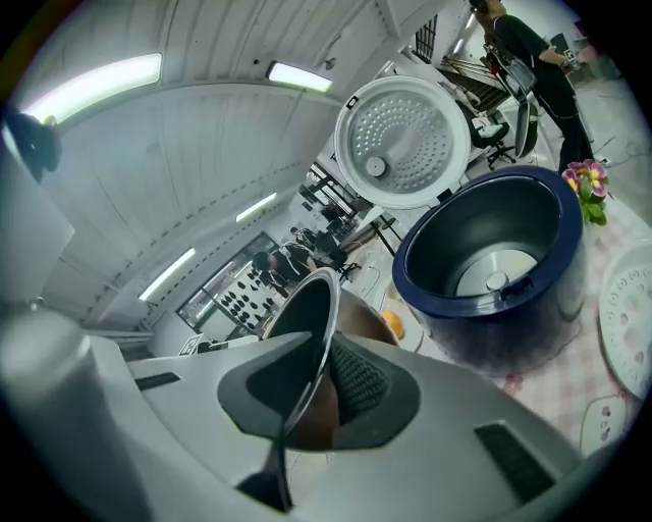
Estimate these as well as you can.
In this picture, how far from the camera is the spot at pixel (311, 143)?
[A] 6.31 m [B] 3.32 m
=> B
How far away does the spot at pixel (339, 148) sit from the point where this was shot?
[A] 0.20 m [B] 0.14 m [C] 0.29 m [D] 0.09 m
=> C
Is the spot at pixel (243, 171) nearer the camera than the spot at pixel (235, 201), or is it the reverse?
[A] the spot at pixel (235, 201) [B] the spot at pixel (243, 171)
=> B
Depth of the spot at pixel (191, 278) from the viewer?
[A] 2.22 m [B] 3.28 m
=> B
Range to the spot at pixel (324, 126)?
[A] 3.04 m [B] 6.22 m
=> A
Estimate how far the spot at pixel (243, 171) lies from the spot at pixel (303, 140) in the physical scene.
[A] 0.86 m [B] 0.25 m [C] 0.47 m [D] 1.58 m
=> D
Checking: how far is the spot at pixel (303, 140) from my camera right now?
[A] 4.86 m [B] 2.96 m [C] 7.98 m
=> B
